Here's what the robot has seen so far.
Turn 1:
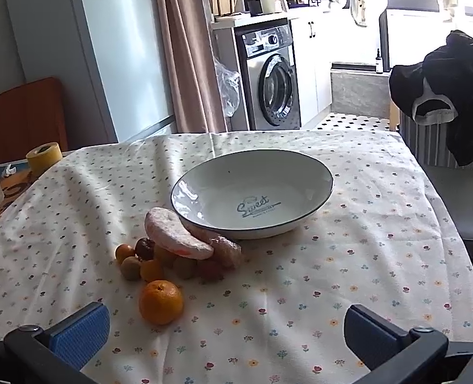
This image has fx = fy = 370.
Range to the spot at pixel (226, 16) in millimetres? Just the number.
1758
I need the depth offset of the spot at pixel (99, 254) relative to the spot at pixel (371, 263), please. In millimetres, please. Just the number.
75
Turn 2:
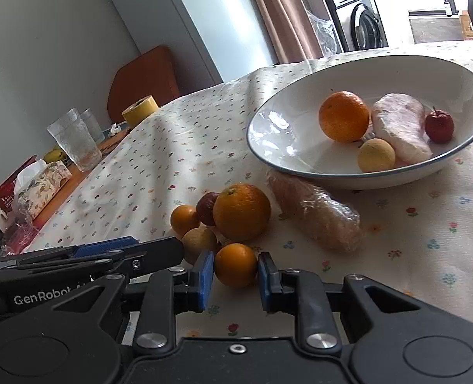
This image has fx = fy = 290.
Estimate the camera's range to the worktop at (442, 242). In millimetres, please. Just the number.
122
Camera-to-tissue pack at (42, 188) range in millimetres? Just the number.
488
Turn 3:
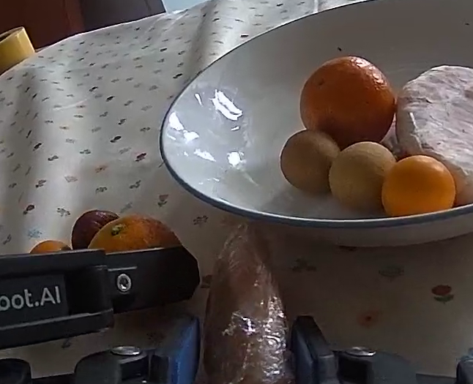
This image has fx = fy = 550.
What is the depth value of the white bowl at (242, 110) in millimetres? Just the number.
266
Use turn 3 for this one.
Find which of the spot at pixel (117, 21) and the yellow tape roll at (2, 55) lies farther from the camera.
spot at pixel (117, 21)
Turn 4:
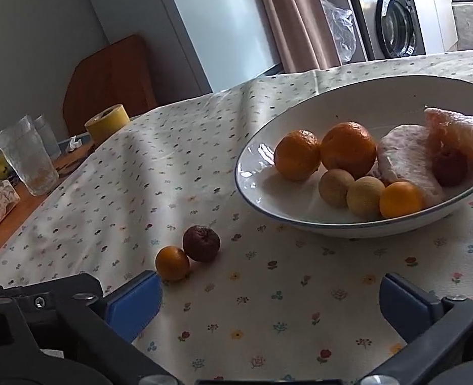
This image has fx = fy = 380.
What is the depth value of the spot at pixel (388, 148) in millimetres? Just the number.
236
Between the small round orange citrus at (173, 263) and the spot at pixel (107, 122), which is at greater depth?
spot at pixel (107, 122)
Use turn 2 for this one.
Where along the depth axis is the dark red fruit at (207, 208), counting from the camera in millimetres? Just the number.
207
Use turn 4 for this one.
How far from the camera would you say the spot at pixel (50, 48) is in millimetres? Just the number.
1223
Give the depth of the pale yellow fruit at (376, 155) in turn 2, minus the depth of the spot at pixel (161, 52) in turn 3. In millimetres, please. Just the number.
-297
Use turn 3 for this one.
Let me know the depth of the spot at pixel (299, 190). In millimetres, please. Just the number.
217
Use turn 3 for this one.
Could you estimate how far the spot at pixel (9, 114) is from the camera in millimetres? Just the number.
454
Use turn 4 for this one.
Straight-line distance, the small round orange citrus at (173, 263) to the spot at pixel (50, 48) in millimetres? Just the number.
1314
